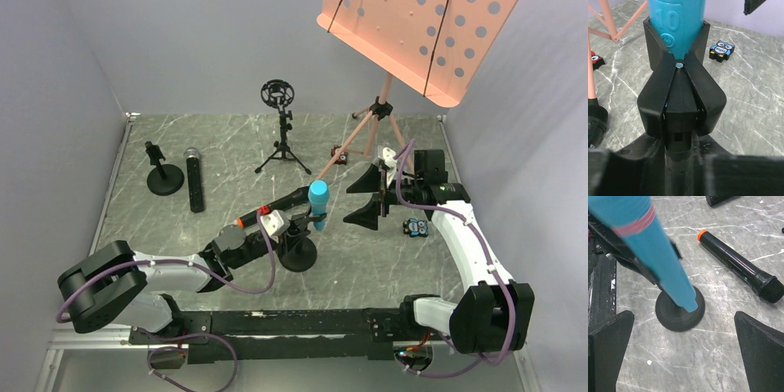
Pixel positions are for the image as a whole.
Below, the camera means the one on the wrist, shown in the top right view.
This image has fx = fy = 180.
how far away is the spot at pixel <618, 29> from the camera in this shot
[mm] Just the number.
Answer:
563
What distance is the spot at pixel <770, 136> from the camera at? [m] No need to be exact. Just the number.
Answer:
0.32
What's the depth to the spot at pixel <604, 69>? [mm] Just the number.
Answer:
433
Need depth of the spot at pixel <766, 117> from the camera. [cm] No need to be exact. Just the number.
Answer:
34
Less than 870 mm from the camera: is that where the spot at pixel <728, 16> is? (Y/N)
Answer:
Y
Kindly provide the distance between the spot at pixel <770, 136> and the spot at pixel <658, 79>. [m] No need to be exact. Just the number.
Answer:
0.29
